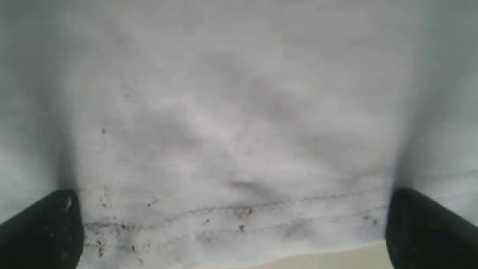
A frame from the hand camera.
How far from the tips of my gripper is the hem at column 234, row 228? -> around 0.5 cm
